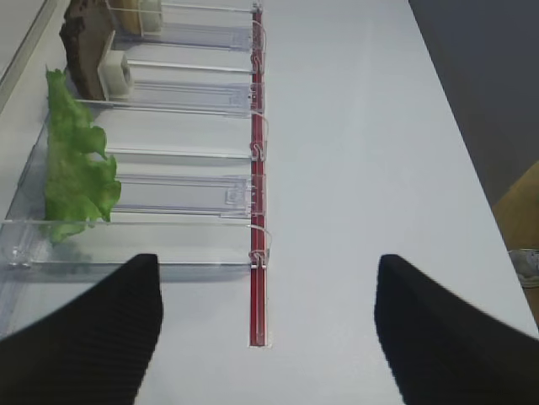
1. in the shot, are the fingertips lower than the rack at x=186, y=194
Yes.
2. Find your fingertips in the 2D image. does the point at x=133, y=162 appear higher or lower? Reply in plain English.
The point at x=133, y=162 is higher in the 2D image.
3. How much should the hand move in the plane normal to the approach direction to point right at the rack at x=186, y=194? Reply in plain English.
Go 6.8 cm left and 5.9 cm down.
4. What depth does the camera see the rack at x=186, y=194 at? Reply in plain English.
The rack at x=186, y=194 sits about 33.7 cm away.
